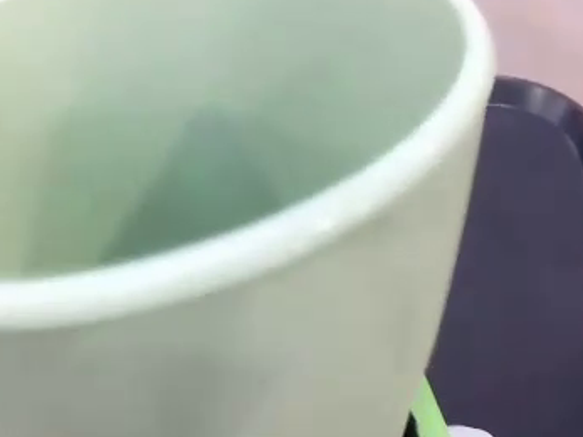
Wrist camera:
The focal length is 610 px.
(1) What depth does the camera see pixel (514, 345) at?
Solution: The z-distance from the camera to pixel (514, 345) is 21.7 cm.
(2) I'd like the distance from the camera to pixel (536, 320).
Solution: The estimated depth of pixel (536, 320) from the camera is 22.4 cm.
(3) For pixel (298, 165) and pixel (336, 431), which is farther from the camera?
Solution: Between pixel (298, 165) and pixel (336, 431), the greater distance from the camera belongs to pixel (298, 165).
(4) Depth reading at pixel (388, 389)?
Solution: In this image, the depth of pixel (388, 389) is roughly 7.1 cm.
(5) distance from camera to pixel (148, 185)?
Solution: The distance between the lens and pixel (148, 185) is 11.6 cm.
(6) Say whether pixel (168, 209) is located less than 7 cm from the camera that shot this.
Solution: no
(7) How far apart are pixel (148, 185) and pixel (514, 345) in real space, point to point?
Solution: Going straight from pixel (148, 185) to pixel (514, 345) covers 16.0 cm.
